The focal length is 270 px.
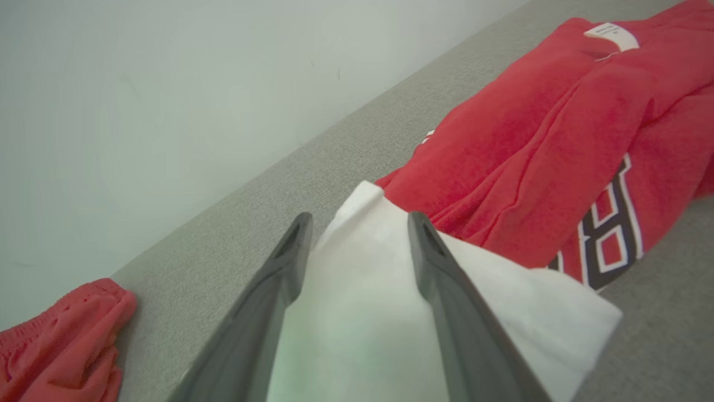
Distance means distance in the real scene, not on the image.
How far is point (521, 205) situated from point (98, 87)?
491 mm

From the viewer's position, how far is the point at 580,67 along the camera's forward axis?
0.164m

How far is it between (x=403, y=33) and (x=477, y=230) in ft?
1.495

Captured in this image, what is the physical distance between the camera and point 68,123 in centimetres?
34.9

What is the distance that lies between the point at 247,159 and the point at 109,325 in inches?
12.18

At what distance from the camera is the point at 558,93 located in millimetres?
157

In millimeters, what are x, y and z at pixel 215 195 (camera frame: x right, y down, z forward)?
(-239, 5, 470)

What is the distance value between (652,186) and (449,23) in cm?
49.9

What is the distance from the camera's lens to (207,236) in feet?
0.910

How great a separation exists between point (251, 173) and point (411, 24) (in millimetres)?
382

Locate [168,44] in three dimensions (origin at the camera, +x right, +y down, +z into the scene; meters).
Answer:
(-0.247, -0.198, 0.355)

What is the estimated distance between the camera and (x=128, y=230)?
44.0 centimetres

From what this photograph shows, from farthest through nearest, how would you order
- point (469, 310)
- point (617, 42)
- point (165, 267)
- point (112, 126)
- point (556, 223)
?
1. point (112, 126)
2. point (165, 267)
3. point (617, 42)
4. point (556, 223)
5. point (469, 310)

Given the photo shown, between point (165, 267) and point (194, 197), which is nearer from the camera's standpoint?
point (165, 267)

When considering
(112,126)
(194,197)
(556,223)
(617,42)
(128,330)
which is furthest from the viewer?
(194,197)

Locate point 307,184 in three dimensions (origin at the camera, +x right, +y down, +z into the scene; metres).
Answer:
(-0.046, -0.008, 0.267)

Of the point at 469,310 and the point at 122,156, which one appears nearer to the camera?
the point at 469,310

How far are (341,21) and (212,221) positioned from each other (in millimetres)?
353

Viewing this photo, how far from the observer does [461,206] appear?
0.131 m

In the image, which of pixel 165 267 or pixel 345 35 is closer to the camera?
pixel 165 267

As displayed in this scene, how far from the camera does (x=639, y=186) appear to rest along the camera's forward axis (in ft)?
0.373

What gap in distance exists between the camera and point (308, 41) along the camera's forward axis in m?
0.420

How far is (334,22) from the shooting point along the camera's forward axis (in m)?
0.422
